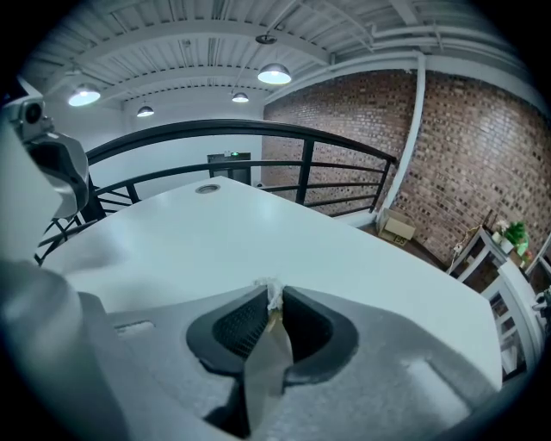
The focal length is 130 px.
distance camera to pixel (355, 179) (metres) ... 2.1
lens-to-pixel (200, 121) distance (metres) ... 0.5
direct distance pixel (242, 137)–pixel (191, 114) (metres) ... 2.2
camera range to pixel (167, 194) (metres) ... 0.3
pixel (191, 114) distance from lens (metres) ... 3.4
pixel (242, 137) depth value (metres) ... 4.9
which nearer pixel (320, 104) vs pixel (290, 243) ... pixel (290, 243)
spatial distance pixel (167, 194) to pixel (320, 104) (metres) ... 3.4
